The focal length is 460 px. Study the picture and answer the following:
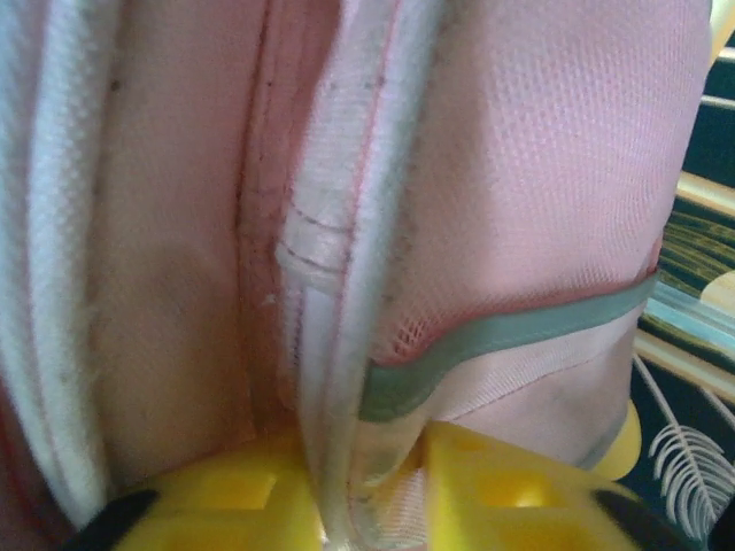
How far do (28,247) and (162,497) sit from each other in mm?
42

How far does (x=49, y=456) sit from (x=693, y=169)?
69.6 centimetres

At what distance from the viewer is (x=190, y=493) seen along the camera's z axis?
0.07 meters

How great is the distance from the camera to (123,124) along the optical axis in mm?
64

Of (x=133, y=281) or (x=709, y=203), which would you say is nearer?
(x=133, y=281)

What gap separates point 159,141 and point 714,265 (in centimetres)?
81.6

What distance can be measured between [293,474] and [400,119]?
6.1 centimetres

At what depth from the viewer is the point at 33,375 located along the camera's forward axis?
6.6 cm

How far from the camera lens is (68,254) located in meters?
0.06

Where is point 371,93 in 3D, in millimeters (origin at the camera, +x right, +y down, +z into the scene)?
(1, -28, 69)

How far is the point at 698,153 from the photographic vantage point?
0.54 meters

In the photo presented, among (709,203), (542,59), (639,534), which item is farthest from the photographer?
(709,203)

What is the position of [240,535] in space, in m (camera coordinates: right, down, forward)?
(-0.018, 0.037, 0.064)

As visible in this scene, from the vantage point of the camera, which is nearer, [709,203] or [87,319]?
[87,319]

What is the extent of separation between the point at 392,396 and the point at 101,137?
0.06m

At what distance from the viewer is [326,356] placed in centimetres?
7.8

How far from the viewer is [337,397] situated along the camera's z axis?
79 millimetres

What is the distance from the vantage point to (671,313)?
2.535 ft

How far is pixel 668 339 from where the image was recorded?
0.77 meters

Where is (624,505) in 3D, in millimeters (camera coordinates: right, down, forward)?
(38, 34, 66)

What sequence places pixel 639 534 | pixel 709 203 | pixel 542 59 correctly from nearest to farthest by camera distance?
pixel 639 534 < pixel 542 59 < pixel 709 203

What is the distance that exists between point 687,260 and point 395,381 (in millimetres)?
784
